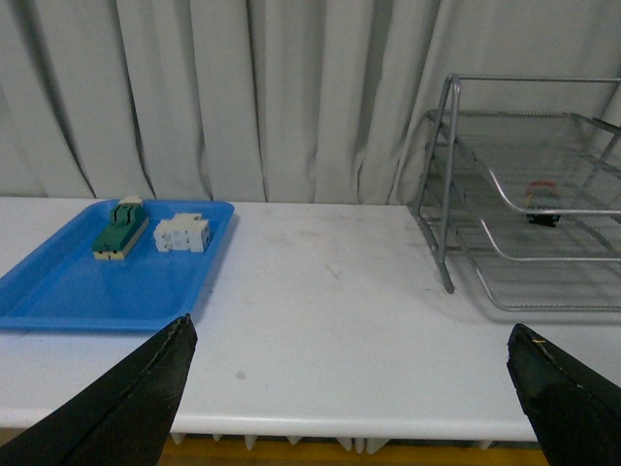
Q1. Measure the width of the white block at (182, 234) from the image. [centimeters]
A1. ~8.3 centimeters.

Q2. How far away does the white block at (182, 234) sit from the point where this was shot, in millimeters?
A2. ~587 millimeters.

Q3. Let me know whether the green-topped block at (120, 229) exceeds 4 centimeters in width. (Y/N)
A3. Y.

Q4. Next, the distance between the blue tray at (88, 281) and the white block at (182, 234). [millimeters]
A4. ~144 millimeters.

